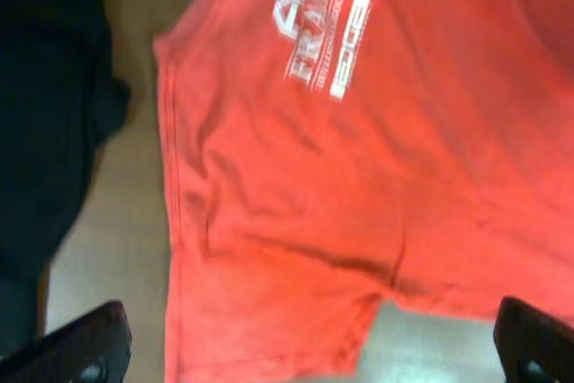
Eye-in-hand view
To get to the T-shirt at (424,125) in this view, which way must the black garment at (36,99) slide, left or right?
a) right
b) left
a
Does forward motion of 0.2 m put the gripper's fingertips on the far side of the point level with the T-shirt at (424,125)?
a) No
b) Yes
a
